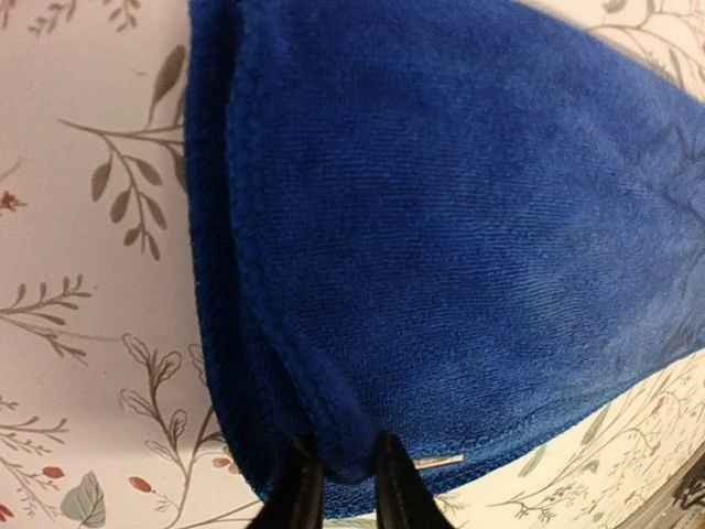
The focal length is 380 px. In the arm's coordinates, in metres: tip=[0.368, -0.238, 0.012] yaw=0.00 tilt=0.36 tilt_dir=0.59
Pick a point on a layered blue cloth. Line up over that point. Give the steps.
Layered blue cloth: pixel (446, 193)
Going straight down, the gripper lands at: (339, 426)
Error right in the image ≈ 0.026 m
Error up in the image ≈ 0.067 m
Image right, in the arm's axes = (cos(yaw), sin(yaw)) = (cos(0.00), sin(0.00)) = (1.000, 0.000)
Image up, in the arm's axes = (-sin(yaw), cos(yaw)) = (0.000, 1.000)
Move = error right × image right + error up × image up = 0.026 × (1.000, 0.000) + 0.067 × (0.000, 1.000) = (0.026, 0.067) m
Target = tip + move = (0.368, -0.238) + (0.026, 0.067) = (0.394, -0.171) m
Distance to move = √(0.026² + 0.067²) = 0.072 m
Lined up before moving (within 0.02 m)? 0.072 ≥ 0.02, so no
